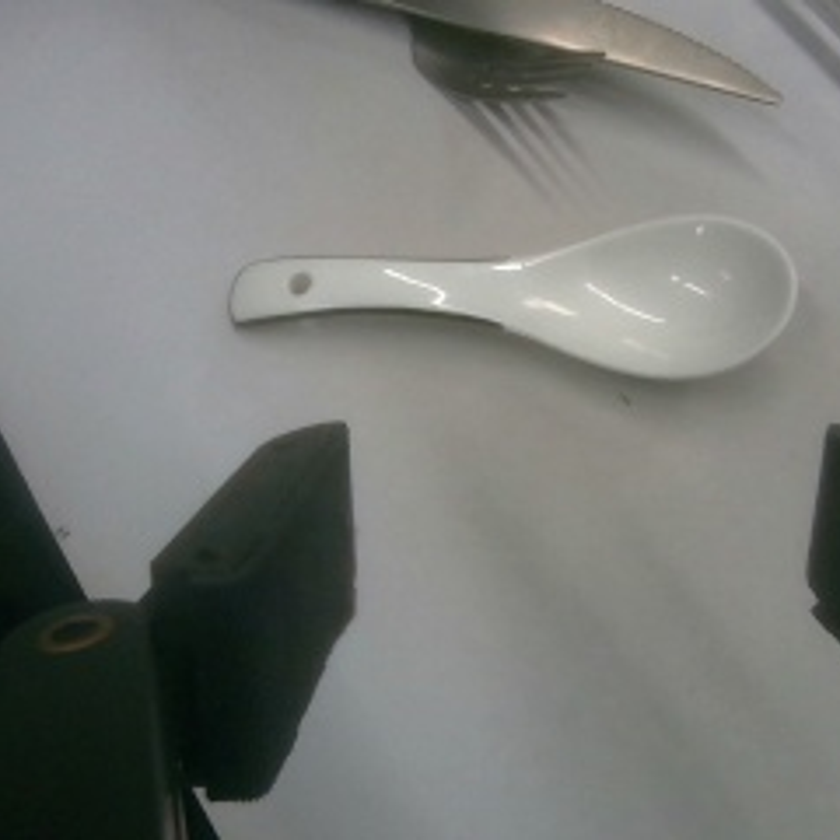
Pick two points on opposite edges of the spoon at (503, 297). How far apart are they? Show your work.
True span: about 13.6 cm
Opposite edges: (232, 297), (796, 297)
Span in pixels = 796 - 232 = 564 px
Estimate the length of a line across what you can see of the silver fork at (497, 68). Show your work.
True span: about 4.4 cm
Opposite edges: (415, 52), (566, 82)
Span in pixels = sqrt((566 - 415)^2 + (82 - 52)^2) = 154 px
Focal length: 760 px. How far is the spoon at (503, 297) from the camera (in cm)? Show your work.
Depth = focal length * true span / span in pixels = 760 * 13.6 / 564 = 18.3 cm
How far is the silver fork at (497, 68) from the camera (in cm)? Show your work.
Depth = focal length * true span / span in pixels = 760 * 4.4 / 154 = 21.7 cm
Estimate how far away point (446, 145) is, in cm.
20.9
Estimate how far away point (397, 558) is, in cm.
17.5
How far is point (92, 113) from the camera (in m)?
0.21
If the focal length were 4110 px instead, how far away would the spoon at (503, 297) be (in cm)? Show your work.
Depth = focal length * true span / span in pixels = 4110 * 13.6 / 564 = 99.1 cm
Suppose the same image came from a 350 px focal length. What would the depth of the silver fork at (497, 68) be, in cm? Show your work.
Depth = focal length * true span / span in pixels = 350 * 4.4 / 154 = 10.0 cm
